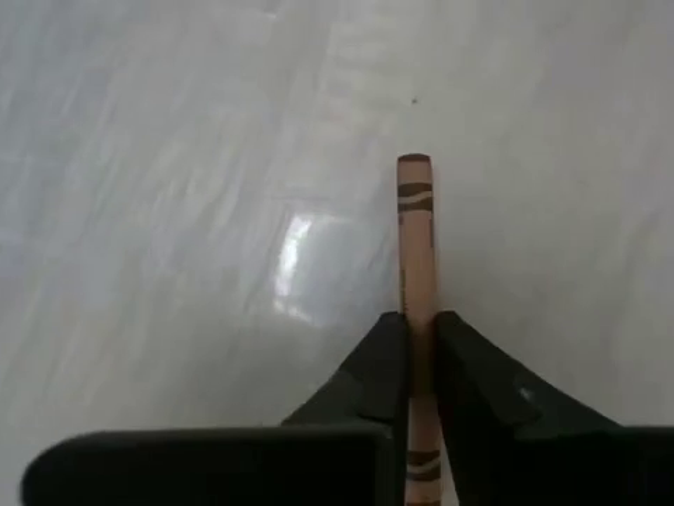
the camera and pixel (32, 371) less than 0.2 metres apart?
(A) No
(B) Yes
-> B
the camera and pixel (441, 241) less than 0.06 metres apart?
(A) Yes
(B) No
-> B
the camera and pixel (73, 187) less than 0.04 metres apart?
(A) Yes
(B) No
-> B
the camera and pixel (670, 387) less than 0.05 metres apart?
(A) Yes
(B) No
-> B
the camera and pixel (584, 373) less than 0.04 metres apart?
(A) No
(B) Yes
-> A
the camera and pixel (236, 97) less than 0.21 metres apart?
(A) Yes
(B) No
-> A
